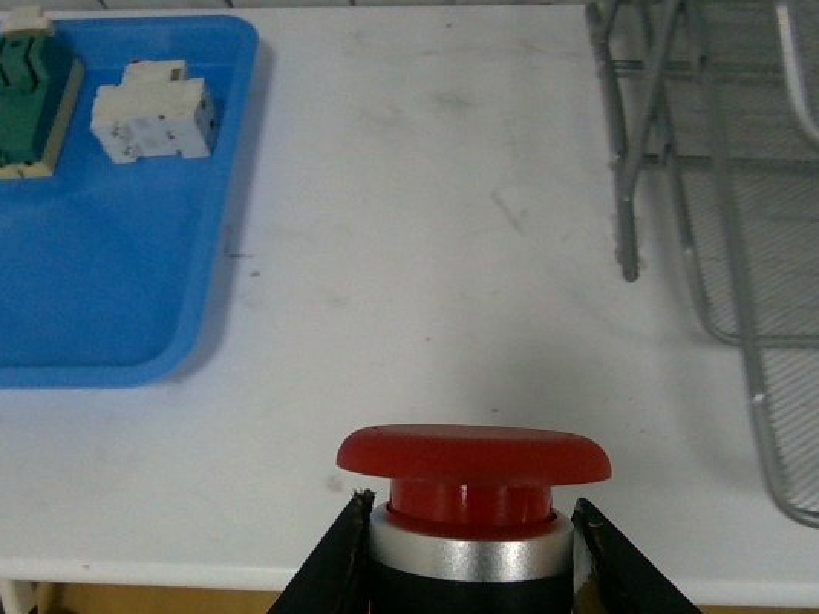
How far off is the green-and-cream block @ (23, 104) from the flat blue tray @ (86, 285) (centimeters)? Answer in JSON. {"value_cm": 16.7}
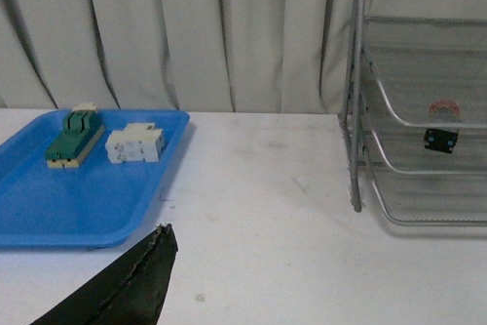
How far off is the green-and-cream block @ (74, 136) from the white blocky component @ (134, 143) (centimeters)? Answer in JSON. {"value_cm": 10.7}
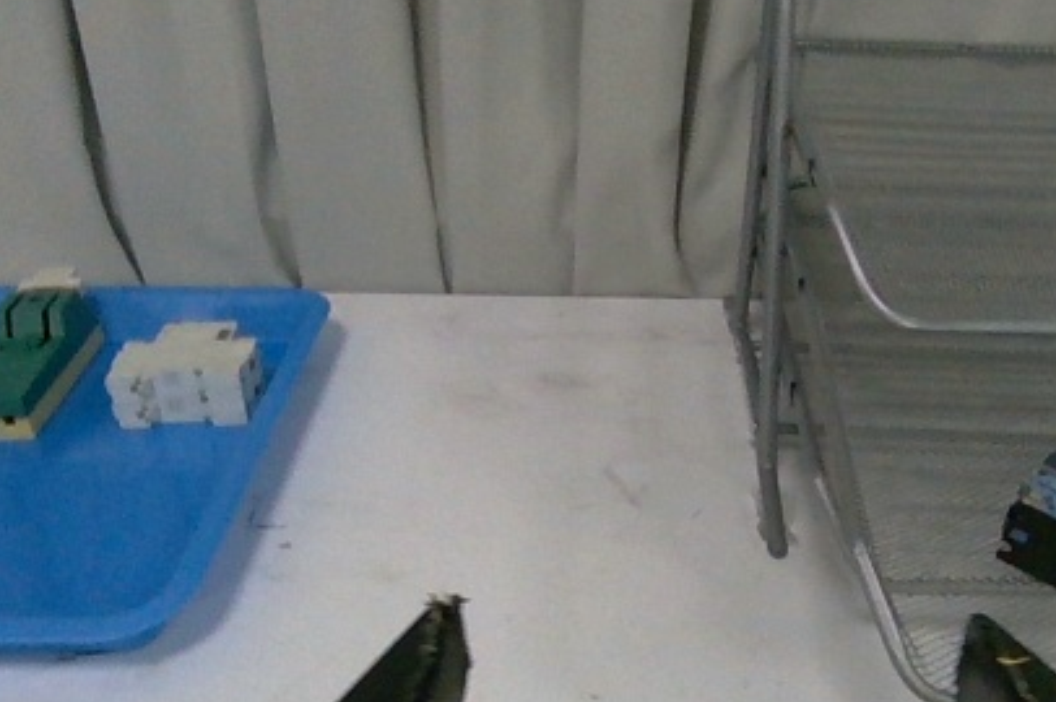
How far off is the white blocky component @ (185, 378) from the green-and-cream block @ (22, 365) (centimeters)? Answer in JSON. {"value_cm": 10.4}
